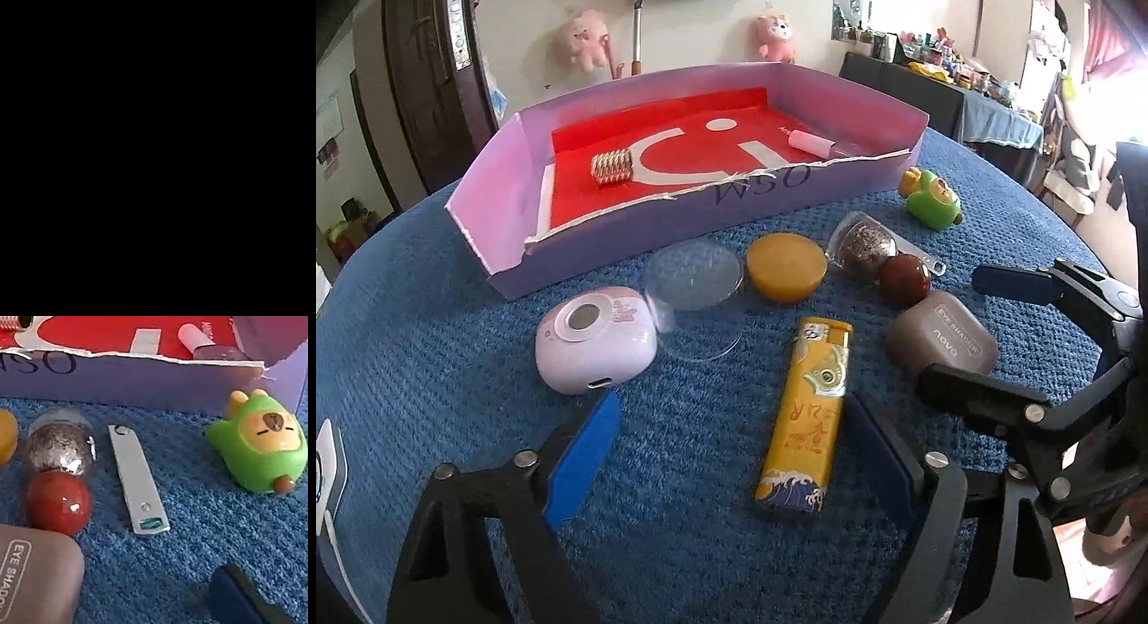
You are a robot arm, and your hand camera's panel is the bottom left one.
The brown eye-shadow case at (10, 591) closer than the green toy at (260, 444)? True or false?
True
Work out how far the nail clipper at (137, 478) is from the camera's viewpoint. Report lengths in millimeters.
The camera is 150 millimeters from the nail clipper at (137, 478).
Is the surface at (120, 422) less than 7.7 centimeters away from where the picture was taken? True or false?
False
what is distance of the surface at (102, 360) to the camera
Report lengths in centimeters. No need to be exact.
Around 17 centimeters.
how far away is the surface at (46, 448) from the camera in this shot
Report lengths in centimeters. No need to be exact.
14 centimeters from the camera.
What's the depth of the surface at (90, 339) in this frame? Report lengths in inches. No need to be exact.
Somewhere near 10 inches.
